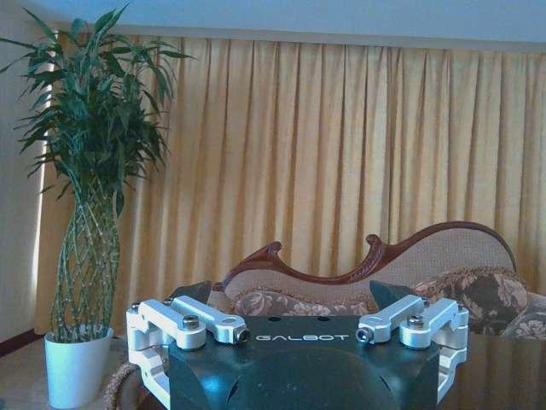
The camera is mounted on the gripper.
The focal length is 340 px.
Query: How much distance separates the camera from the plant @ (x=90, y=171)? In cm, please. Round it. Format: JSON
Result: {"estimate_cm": 179}
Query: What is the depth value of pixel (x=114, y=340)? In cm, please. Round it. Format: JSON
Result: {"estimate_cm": 248}
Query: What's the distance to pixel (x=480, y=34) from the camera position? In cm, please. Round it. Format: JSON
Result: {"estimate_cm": 215}
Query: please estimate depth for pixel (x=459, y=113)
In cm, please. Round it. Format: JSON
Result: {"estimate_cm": 248}
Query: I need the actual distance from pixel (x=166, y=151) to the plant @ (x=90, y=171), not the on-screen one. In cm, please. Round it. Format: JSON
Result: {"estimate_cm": 74}
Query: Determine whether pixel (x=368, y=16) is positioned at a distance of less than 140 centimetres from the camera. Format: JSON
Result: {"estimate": false}
